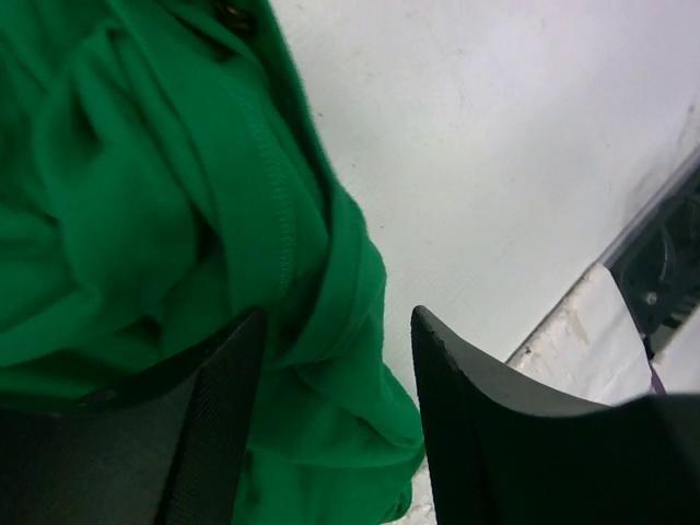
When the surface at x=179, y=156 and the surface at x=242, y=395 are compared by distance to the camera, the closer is the surface at x=242, y=395.
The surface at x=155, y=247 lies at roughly 6 inches from the camera.
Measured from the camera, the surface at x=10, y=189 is 6 inches away.
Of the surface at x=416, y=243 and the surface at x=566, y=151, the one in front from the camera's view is the surface at x=416, y=243.
